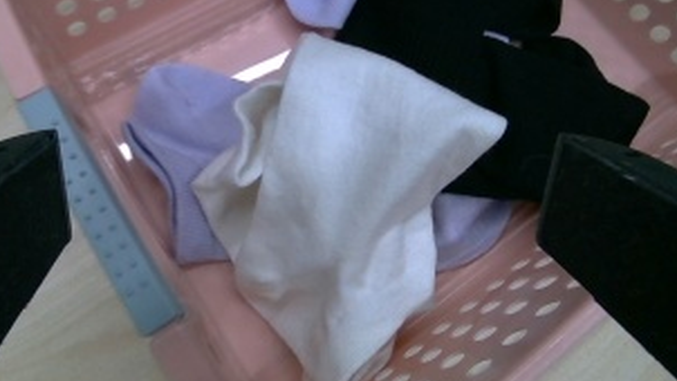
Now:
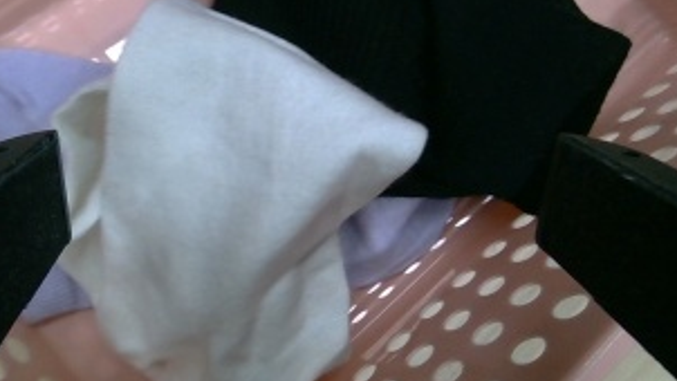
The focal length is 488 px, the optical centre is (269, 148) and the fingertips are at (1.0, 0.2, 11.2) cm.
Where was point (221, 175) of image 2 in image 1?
[359, 144]
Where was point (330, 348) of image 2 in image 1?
[421, 293]
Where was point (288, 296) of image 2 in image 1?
[397, 242]
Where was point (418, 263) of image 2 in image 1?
[480, 258]
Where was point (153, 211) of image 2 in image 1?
[308, 166]
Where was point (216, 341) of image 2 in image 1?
[344, 266]
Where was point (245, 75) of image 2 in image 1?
[380, 80]
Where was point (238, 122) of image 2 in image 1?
[374, 109]
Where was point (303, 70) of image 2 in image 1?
[422, 78]
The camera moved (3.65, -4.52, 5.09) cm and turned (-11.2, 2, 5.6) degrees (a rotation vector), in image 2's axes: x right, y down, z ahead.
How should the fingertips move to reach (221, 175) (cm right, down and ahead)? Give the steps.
In image 1: (359, 144)
Lens distortion: small
With the camera's turn undone = (359, 144) rotated by (11.2, -2, -5.6) degrees = (338, 39)
Parallax in y = 39 − 175 = -136 px
Pixels from centre = 39 − 148 = -109 px
Depth = (focal length × move down − pixels from centre × move ahead) / parallax = (488 × (-4.52) − (-109) × 5.09) / (-136) = (-2205.76 − (-554.81)) / (-136) = -1650.95 / (-136) = 12.1 cm
Right of the camera = (x − centre x) × depth / focal length = (221 − 269) × 12.1 / 488 = -1.2 cm
Down from the camera = (y − centre y) × depth / focal length = (175 − 148) × 12.1 / 488 = 0.7 cm
Offset = (right, down, depth) − fingertips = (-1.2, 0.7, 12.1) − (1.0, 0.2, 11.2) = (-2.2, 0.5, 0.9) cm
Between the fingers? maybe
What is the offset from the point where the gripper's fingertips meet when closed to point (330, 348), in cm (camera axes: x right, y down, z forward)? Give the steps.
In image 1: (421, 293)
Lens distortion: small
With the camera's turn undone = (421, 293) rotated by (11.2, -2, -5.6) degrees = (406, 179)
Parallax in y = 179 − 348 = -169 px
Pixels from centre = 179 − 148 = 31 px
Depth = (focal length × move down − pixels from centre × move ahead) / parallax = (488 × (-4.52) − 31 × 5.09) / (-169) = (-2205.76 − 157.79) / (-169) = -2363.55 / (-169) = 14.0 cm
Right of the camera = (x − centre x) × depth / focal length = (330 − 269) × 14.0 / 488 = 1.8 cm
Down from the camera = (y − centre y) × depth / focal length = (348 − 148) × 14.0 / 488 = 5.7 cm
Offset = (right, down, depth) − fingertips = (1.8, 5.7, 14.0) − (1.0, 0.2, 11.2) = (0.8, 5.5, 2.8) cm
Between the fingers? no
